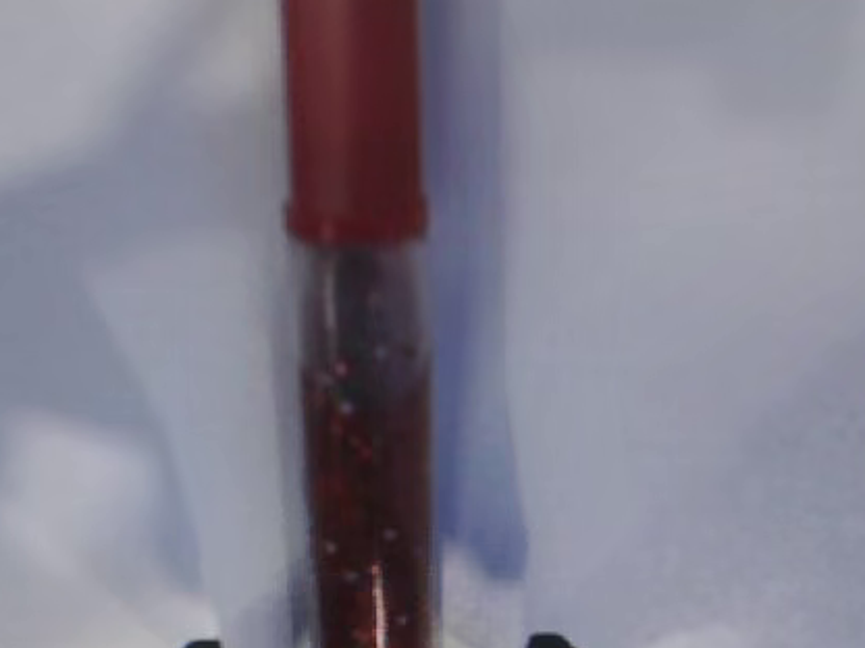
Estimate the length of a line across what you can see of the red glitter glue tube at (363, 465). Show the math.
Physical size: about 1.4 cm
Edge pixels: (305, 467), (432, 463)
Size in the image = sqrt((432 - 305)^2 + (467 - 463)^2) = 127 px
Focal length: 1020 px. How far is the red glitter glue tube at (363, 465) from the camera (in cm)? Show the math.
Depth = focal length * physical size / size in the image = 1020 * 1.4 / 127 = 11.2 cm
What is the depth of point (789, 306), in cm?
10.8
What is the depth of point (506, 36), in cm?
9.8
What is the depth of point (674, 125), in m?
0.101
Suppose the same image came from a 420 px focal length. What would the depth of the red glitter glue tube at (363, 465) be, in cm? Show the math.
Depth = focal length * physical size / size in the image = 420 * 1.4 / 127 = 4.6 cm
